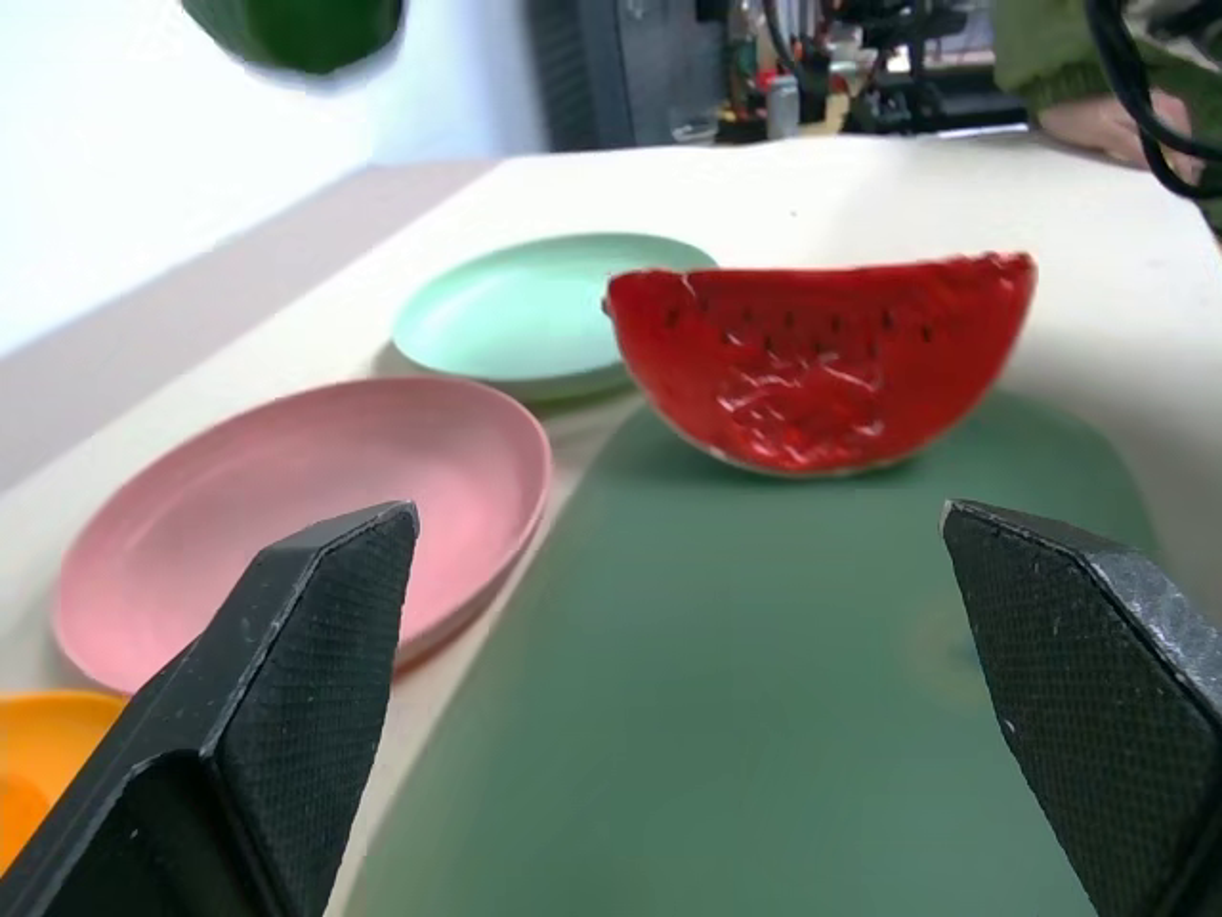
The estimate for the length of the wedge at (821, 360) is 137 mm.
